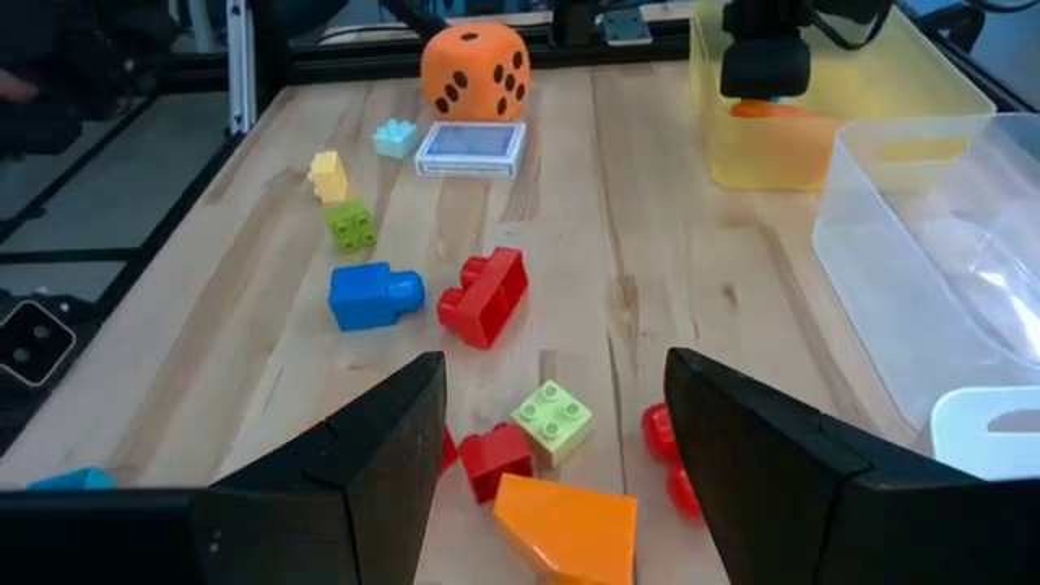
Operator: Were the photo printed and hung upside down on a wall, which of the orange wedge block at pixel 566,528 or the blue block at pixel 374,294 would be seen nearer the ceiling?
Robot: The orange wedge block
Operator: Trimming the picture from its left side, which would disappear sooner: the blue block at pixel 374,294 or the green block at pixel 551,411?
Robot: The blue block
Operator: In 'the orange die at pixel 475,70 is ___ the camera than the orange wedge block at pixel 566,528', which phrase, farther from or closer to, would make the sentence right?
Robot: Farther from
Operator: A robot ignoring depth compares the image sizes of the green block at pixel 551,411 and the card at pixel 472,148. Would it underestimate or overestimate the true size of the card at pixel 472,148 relative to the green block at pixel 551,411?
Robot: Underestimate
